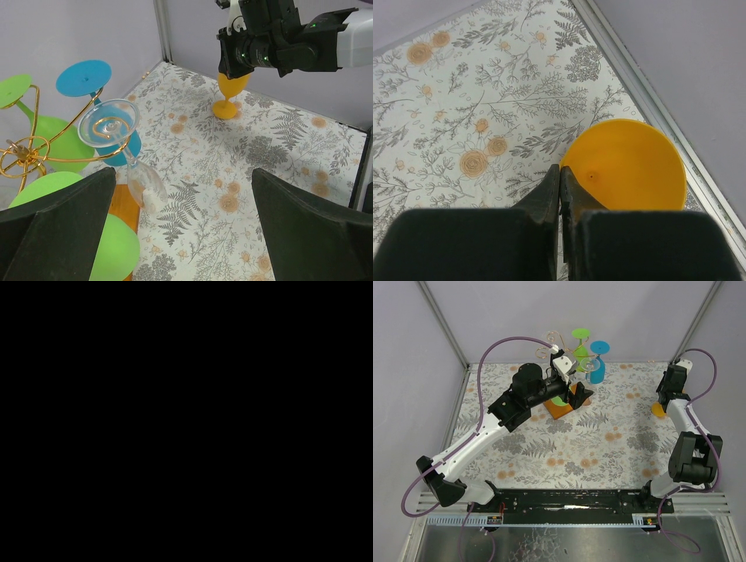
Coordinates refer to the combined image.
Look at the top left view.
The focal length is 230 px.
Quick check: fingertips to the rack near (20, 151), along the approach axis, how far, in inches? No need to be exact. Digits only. 3
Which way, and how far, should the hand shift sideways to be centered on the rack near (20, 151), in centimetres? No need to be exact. left by 18
